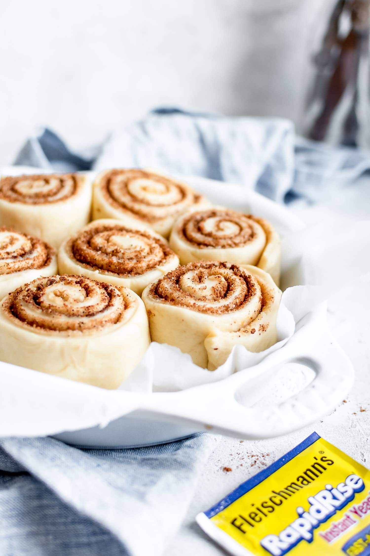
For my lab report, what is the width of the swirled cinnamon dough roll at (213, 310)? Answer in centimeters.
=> Around 7.0 cm, I'd say.
